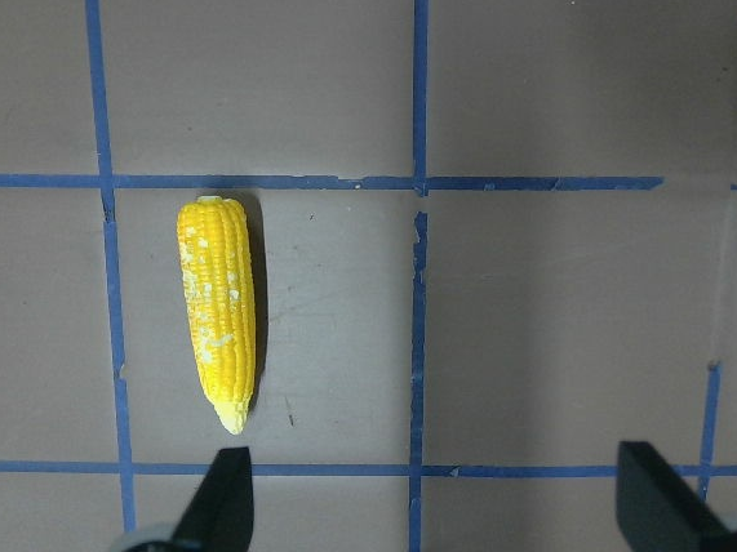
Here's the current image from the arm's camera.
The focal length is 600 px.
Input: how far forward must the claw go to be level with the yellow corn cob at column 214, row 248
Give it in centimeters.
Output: 28.0 cm
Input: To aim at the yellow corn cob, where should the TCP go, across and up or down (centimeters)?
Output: 13.7 cm left and 2.3 cm up
